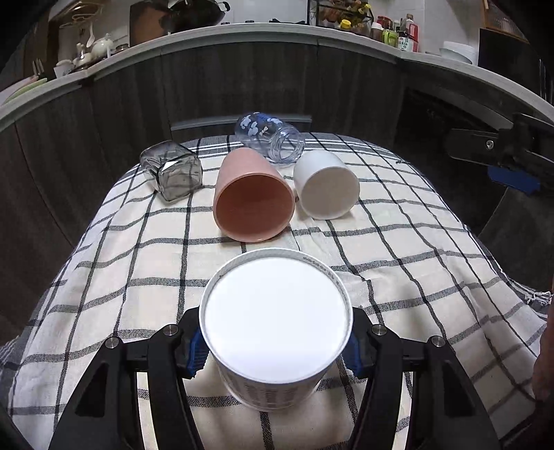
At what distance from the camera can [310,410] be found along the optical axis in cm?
10.3

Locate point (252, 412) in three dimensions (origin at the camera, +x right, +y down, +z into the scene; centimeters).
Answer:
(-1.4, 11.5, 10.1)

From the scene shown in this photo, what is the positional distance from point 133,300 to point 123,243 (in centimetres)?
8.4

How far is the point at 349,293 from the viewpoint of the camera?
168 mm

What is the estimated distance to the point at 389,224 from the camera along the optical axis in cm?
23.5

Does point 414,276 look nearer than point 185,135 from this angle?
Yes

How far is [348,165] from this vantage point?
1.095 feet

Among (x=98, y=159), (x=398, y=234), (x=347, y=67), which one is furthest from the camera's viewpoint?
(x=98, y=159)

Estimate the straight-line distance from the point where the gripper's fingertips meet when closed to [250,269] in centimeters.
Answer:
5.0

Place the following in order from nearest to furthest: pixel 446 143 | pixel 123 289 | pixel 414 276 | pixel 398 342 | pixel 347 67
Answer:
pixel 398 342 < pixel 123 289 < pixel 414 276 < pixel 446 143 < pixel 347 67

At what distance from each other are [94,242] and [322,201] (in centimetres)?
28.2

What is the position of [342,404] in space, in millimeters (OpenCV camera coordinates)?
(45, 114, 104)

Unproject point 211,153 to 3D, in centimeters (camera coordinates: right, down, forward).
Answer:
(-11.5, -14.8, 35.7)

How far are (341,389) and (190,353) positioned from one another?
109 mm

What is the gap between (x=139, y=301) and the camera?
153 mm

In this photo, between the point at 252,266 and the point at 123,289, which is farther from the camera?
the point at 123,289

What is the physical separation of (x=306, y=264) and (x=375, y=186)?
0.865 feet

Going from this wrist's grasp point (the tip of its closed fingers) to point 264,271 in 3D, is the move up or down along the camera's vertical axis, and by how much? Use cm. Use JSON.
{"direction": "up", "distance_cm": 2.0}

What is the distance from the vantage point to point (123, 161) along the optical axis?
770 millimetres

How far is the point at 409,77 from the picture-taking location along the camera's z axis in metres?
0.56

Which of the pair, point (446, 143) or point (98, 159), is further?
point (98, 159)

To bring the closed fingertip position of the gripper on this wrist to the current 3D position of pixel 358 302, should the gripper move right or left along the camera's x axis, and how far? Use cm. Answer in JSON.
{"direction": "right", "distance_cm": 7.0}

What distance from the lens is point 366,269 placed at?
7.37 inches

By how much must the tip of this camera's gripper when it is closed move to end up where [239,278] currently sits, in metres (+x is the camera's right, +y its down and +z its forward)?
(-0.014, -0.017, -0.047)

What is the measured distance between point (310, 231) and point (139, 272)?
0.18 metres

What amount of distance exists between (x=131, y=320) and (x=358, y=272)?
207mm

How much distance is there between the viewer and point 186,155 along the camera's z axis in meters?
0.23
